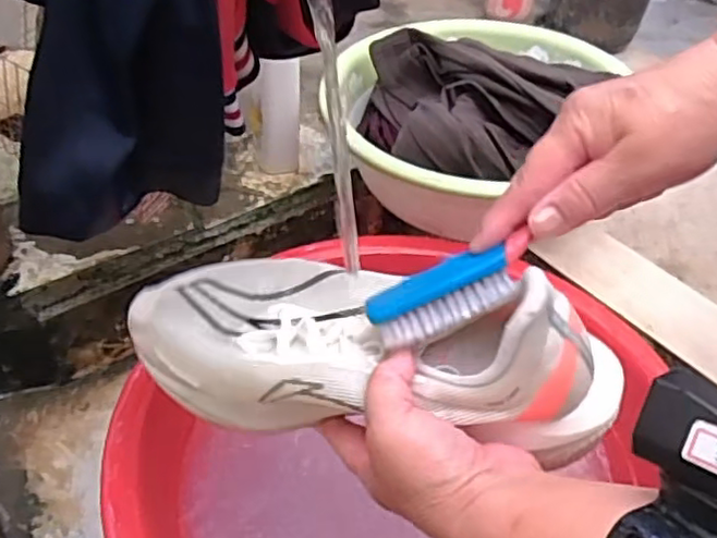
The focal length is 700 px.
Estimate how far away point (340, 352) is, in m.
0.34
